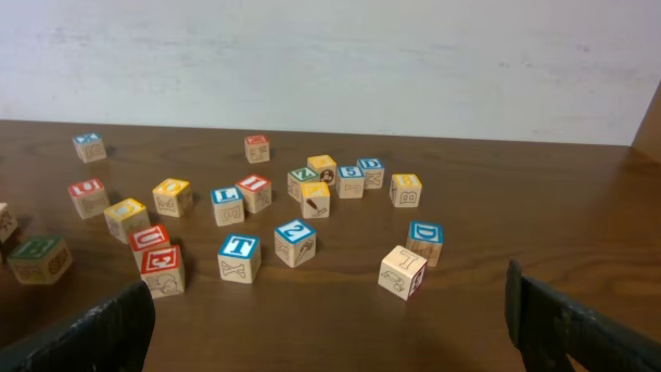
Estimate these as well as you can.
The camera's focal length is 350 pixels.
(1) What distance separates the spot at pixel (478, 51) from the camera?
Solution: Roughly 56.3 centimetres.
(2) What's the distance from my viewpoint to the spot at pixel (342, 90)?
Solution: Roughly 58.9 centimetres.
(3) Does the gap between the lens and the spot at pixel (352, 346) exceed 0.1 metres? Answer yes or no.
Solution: Yes.
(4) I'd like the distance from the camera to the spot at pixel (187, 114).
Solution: Roughly 60.2 centimetres.
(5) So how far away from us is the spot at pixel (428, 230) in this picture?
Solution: Roughly 34.8 centimetres.
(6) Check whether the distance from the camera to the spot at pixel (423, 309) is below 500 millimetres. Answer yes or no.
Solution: Yes.
